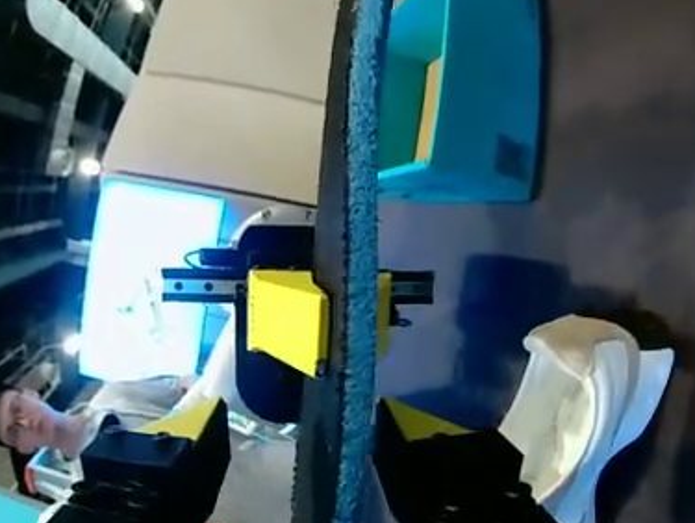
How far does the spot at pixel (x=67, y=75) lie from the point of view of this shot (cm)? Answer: The camera sees the spot at pixel (x=67, y=75) at a depth of 405.2 cm.
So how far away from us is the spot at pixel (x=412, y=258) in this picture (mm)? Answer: From the viewpoint of this photo, the spot at pixel (x=412, y=258) is 705 mm away.
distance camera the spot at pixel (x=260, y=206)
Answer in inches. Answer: Along the camera's viewing axis, the spot at pixel (x=260, y=206) is 75.9 in out.
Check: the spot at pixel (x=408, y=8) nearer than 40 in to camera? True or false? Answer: true
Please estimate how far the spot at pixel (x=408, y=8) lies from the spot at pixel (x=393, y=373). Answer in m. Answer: The real-world distance between the spot at pixel (x=408, y=8) and the spot at pixel (x=393, y=373) is approximately 0.624 m.
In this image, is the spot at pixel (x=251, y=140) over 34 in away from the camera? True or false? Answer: true
